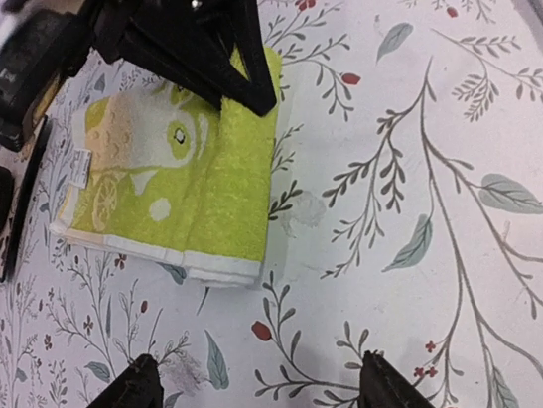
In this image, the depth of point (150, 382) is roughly 85 mm.
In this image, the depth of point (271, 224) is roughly 164 mm.
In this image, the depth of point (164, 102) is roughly 201 mm.
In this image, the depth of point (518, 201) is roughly 111 mm.
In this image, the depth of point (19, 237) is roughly 325 mm.
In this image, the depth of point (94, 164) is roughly 239 mm.
